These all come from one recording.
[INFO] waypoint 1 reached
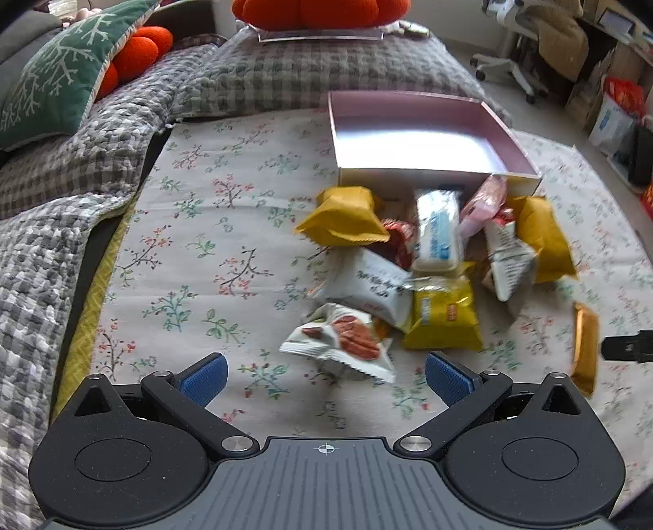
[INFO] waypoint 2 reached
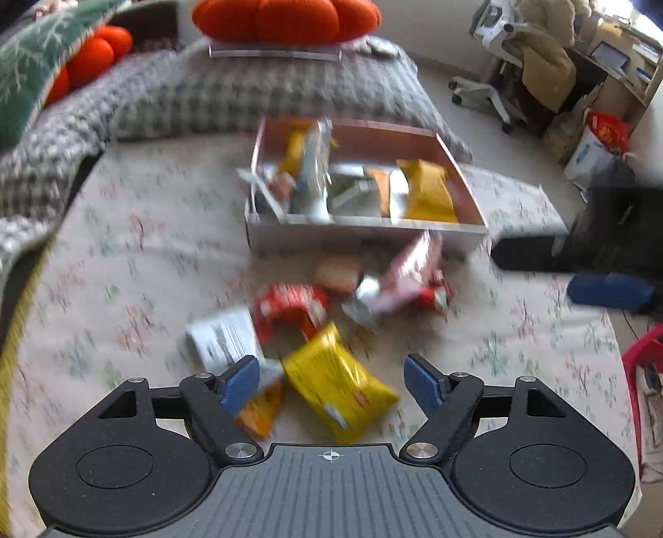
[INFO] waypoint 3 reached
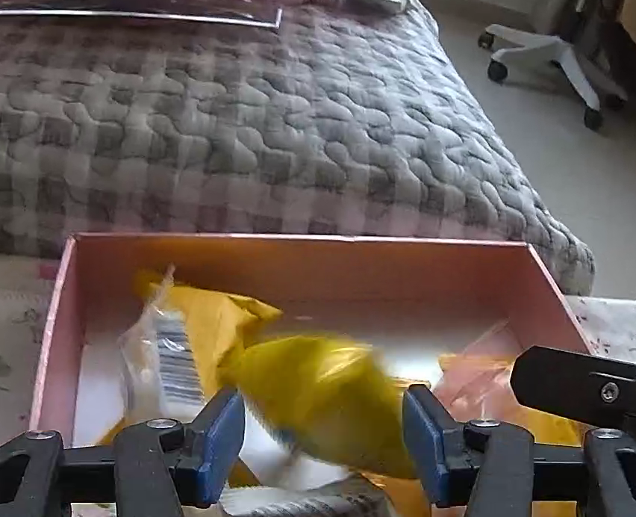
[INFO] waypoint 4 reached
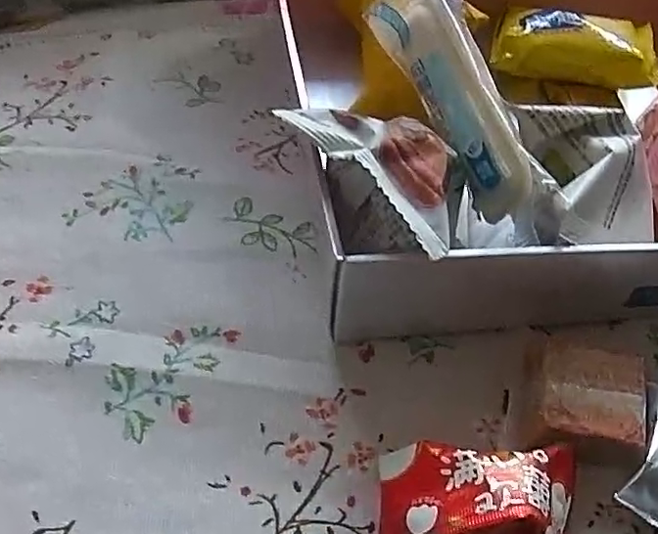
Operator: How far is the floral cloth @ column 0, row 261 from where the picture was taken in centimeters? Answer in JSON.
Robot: {"answer_cm": 26.3}
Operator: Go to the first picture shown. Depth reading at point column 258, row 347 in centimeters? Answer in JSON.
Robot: {"answer_cm": 27.8}
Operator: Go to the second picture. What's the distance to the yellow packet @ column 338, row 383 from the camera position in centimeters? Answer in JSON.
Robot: {"answer_cm": 20.8}
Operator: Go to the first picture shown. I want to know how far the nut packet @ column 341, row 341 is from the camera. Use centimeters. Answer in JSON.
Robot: {"answer_cm": 23.2}
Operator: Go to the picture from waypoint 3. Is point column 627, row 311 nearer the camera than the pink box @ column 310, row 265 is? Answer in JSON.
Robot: {"answer": false}
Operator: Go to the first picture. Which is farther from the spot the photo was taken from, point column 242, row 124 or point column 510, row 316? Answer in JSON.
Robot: {"answer": "point column 242, row 124"}
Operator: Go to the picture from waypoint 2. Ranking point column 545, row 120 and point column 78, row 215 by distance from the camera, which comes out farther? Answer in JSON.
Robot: {"answer": "point column 545, row 120"}
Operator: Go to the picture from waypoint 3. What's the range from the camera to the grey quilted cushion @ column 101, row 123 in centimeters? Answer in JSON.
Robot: {"answer_cm": 27.9}
